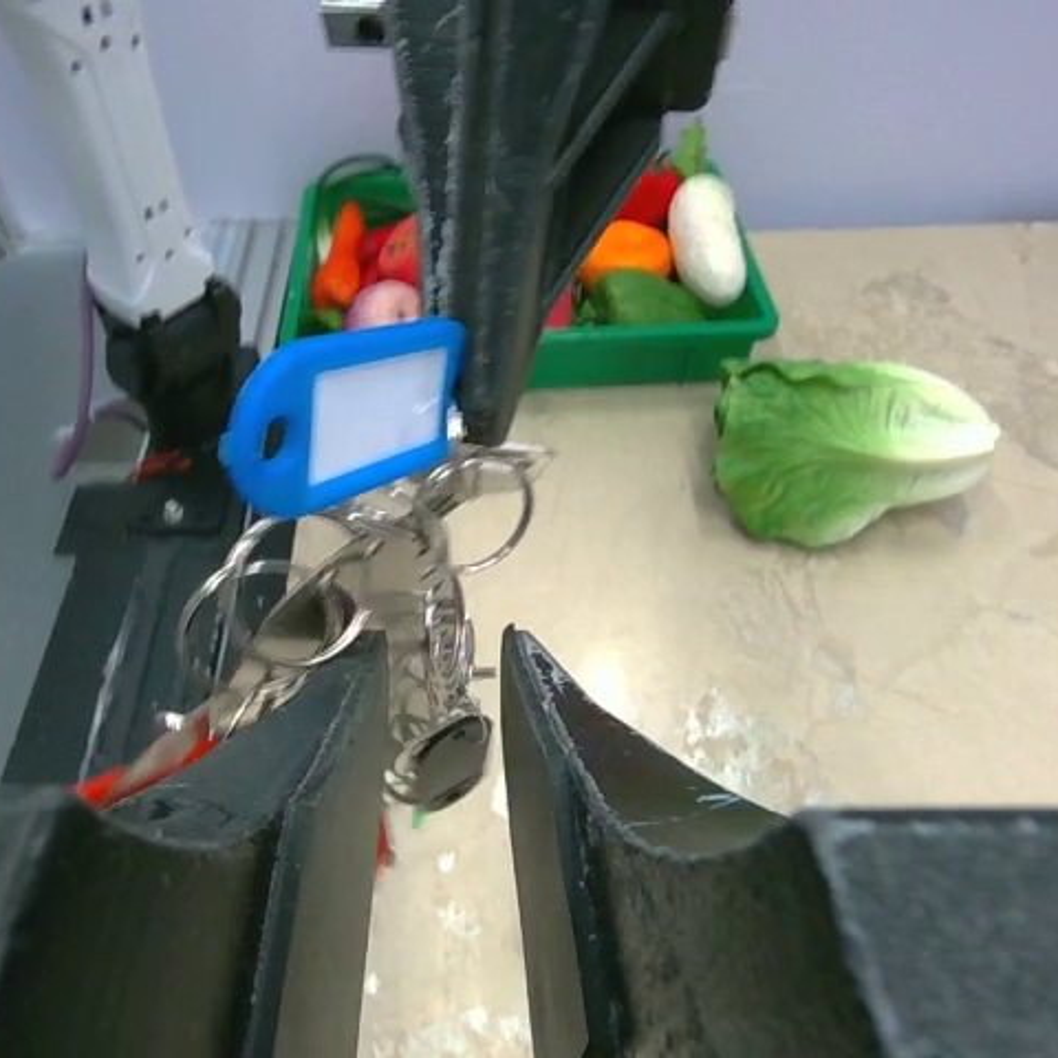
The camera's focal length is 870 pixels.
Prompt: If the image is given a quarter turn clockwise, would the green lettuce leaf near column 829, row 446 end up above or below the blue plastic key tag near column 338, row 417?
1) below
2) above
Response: 1) below

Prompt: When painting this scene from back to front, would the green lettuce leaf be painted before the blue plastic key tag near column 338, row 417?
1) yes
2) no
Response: 1) yes

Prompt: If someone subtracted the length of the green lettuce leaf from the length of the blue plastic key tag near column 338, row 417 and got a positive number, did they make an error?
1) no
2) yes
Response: 2) yes

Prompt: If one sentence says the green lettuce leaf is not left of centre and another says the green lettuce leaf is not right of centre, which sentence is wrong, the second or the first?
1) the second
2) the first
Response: 1) the second

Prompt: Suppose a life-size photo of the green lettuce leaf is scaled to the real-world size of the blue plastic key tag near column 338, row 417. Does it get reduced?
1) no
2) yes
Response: 2) yes

